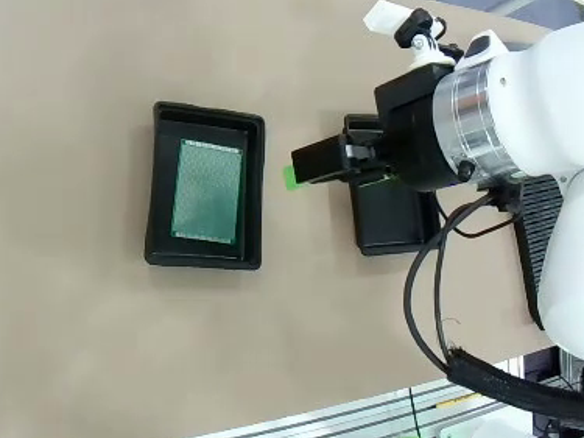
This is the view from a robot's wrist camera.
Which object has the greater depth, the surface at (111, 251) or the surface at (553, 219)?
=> the surface at (553, 219)
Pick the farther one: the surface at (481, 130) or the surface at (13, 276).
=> the surface at (13, 276)
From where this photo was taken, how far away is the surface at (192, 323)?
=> 0.646m
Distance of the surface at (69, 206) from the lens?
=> 0.602m
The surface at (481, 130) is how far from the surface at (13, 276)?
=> 0.497m
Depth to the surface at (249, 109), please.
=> 0.711m
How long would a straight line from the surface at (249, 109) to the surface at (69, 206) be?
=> 0.258m
